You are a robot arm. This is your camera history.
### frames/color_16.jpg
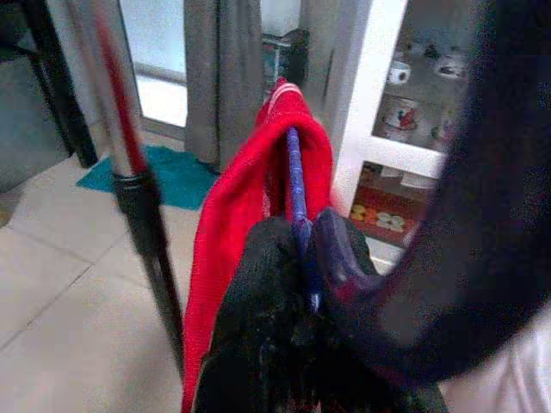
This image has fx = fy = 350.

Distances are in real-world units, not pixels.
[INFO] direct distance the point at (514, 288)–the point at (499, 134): 2.1 cm
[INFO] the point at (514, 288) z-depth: 4.7 cm
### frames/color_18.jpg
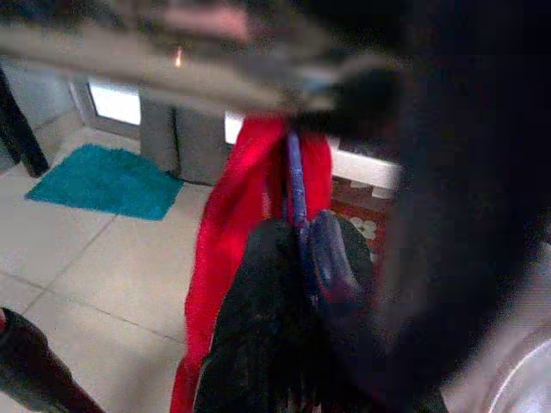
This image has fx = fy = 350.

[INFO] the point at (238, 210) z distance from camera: 11.4 cm
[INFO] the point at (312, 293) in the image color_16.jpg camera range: 7.0 cm
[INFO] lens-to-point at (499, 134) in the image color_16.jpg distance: 4.8 cm
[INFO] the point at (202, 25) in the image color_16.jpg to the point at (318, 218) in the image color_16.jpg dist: 103.2 cm
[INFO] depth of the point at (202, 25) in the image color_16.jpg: 96.1 cm
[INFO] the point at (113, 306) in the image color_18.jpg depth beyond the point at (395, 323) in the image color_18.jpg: 82.8 cm
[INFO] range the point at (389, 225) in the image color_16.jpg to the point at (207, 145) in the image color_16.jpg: 63.9 cm
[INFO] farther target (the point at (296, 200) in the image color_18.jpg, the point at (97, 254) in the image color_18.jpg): The point at (97, 254) in the image color_18.jpg
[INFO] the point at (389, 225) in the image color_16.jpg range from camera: 93.2 cm
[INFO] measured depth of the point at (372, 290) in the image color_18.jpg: 7.0 cm
